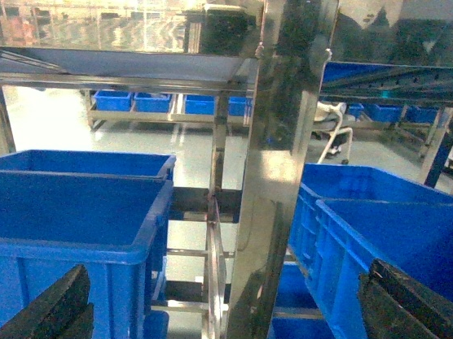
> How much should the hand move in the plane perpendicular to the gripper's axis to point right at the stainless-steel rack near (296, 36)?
That's 4.1 cm to the right and 5.9 cm up.
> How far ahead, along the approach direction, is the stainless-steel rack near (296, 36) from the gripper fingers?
Around 11.2 cm forward.
